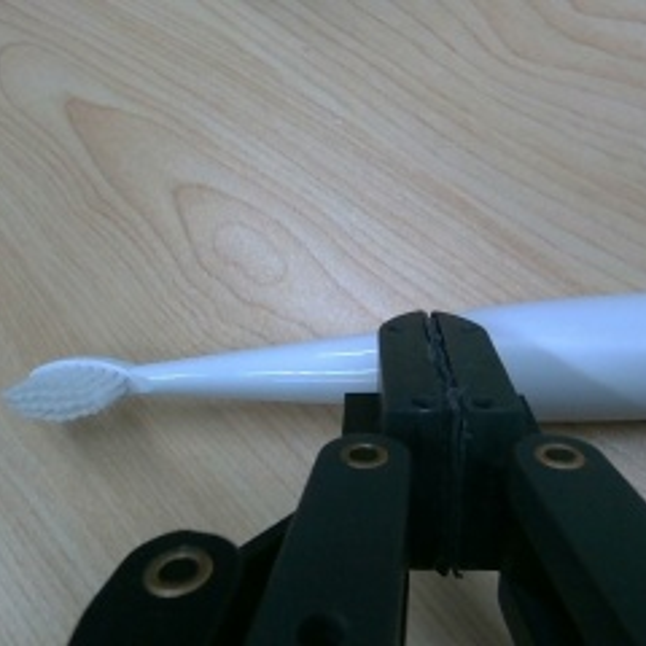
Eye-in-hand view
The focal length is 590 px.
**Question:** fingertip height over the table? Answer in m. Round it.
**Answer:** 0.02 metres

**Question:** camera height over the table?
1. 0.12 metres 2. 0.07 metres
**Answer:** 1

